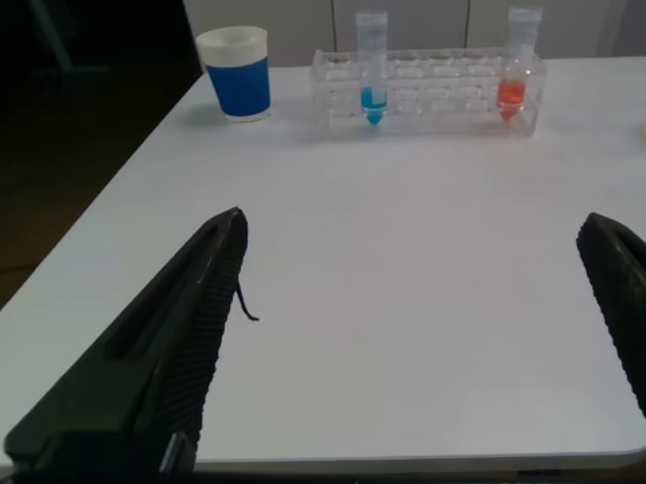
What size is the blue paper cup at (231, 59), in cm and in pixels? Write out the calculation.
Actual size ≈ 10.7 cm
Edges: (230, 27), (235, 120)
Apparent size = √((235 - 230)² + (120 - 27)²) = 93 px
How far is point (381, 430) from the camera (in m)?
0.230
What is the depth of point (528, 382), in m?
0.248
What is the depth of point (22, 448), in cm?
5.7
